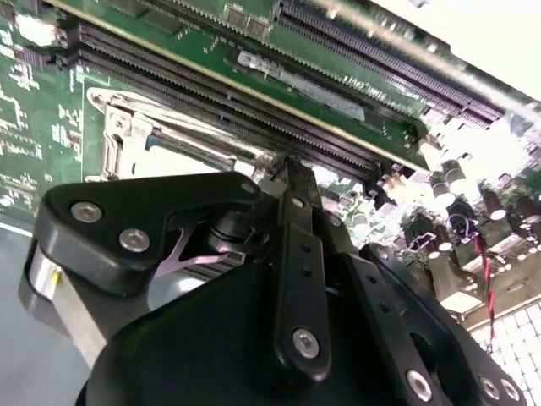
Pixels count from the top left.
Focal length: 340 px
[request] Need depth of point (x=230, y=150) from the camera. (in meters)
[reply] roughly 0.16 m
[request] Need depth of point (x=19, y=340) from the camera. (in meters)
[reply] roughly 0.18 m
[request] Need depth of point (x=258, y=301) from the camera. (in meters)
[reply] roughly 0.08 m
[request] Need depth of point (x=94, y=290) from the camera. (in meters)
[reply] roughly 0.07 m
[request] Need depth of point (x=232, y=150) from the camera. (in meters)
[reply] roughly 0.16 m
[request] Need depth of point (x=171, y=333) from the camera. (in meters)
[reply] roughly 0.06 m
